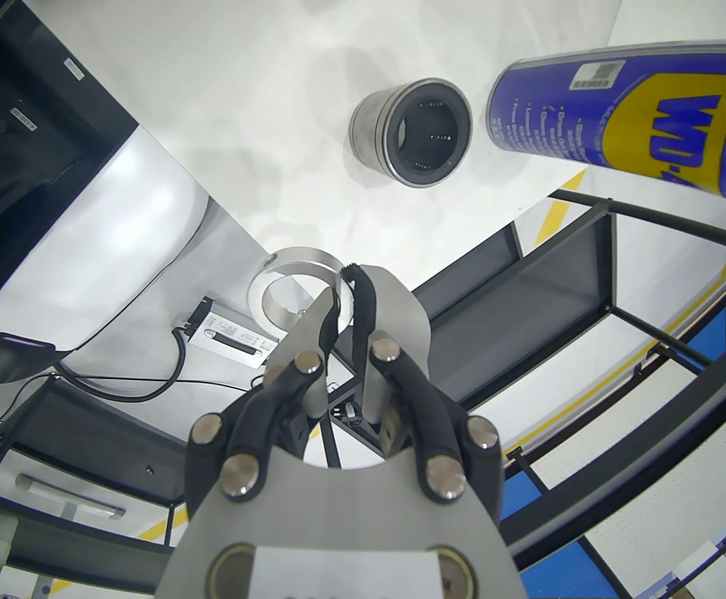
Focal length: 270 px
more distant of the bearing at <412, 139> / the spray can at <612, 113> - the bearing
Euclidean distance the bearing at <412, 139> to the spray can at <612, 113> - 4 inches
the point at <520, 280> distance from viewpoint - 23 inches
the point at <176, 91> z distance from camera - 6 inches
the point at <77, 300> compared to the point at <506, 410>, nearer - the point at <77, 300>
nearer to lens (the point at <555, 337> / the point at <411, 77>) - the point at <411, 77>
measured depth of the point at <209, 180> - 7 inches
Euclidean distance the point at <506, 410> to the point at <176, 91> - 86 inches
